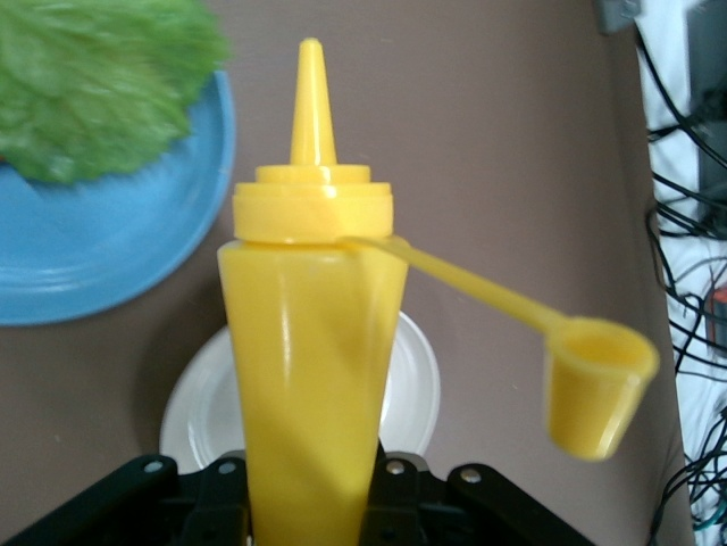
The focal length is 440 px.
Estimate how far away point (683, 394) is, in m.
0.565
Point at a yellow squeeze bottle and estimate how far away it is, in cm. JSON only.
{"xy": [311, 298], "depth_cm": 9.0}
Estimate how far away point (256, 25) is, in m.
0.254
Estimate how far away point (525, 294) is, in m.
0.402
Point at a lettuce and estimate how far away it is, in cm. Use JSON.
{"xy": [102, 76], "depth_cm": 19.1}
